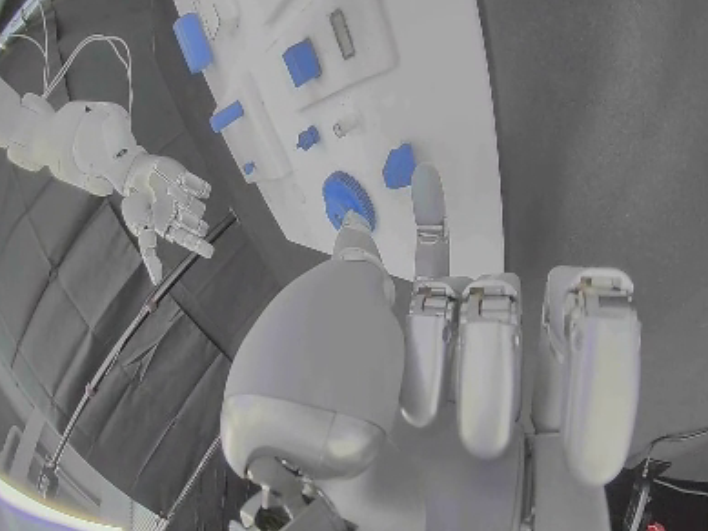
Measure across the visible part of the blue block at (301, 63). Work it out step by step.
Physical size ≈ 2.1 cm
Endpoints: (295, 45), (308, 79)
Size in pixels = √((308 - 295)² + (79 - 45)²) = 36 px
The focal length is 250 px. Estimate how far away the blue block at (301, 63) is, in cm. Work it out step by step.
Depth = focal length × physical size / size in pixels = 250 × 2.1 / 36 = 14.6 cm
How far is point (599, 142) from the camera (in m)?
0.089
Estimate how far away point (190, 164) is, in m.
0.793
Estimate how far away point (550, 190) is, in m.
0.119
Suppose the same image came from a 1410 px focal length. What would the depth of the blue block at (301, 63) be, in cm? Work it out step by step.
Depth = focal length × physical size / size in pixels = 1410 × 2.1 / 36 = 82.2 cm
